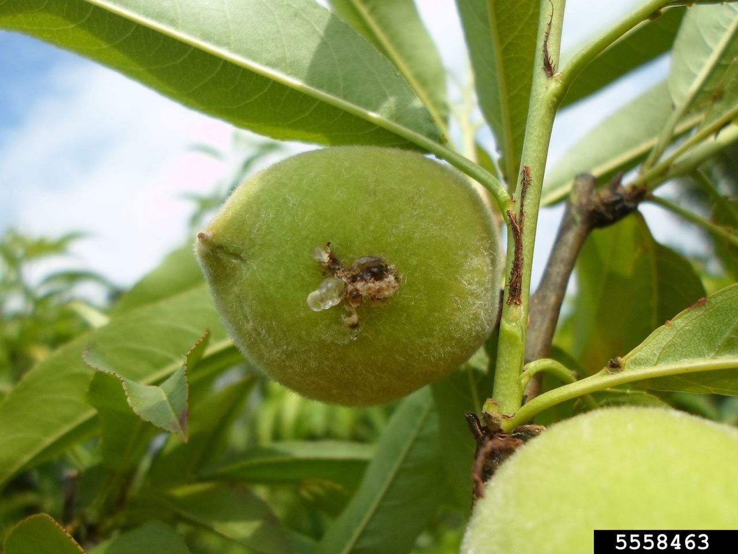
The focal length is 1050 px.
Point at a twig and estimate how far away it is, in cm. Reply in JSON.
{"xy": [567, 255], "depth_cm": 19.5}
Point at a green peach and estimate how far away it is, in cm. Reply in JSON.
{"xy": [364, 248], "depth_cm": 15.9}
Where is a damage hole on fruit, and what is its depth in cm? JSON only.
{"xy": [352, 283], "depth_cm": 15.6}
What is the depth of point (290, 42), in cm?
18.9
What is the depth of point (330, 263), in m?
0.157
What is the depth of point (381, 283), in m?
0.157
